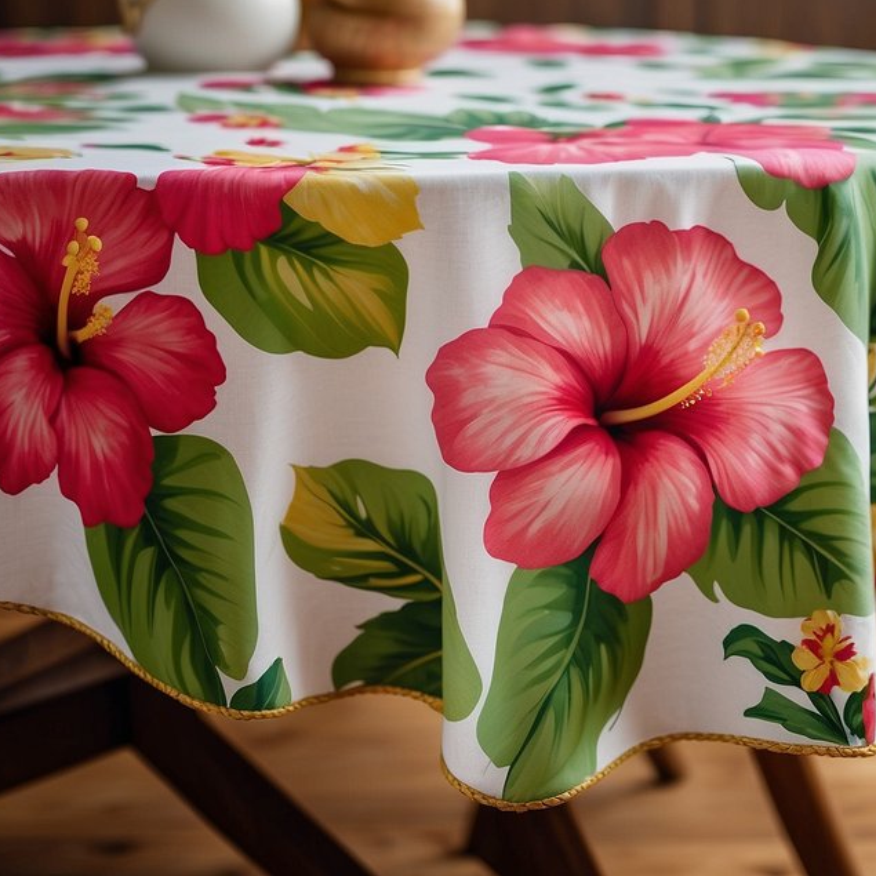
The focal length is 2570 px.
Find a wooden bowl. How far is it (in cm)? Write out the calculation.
Position in the image: (386, 26)
Edge pixels: (312, 43), (465, 8)
Size in the image = sqrt((465 - 312)^2 + (43 - 8)^2) = 157 px
Physical size: about 12.4 cm
Distance = focal length * physical size / size in the image = 2570 * 12.4 / 157 = 203.0 cm
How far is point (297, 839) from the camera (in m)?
1.96
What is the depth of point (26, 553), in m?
1.63
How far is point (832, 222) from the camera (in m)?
1.62
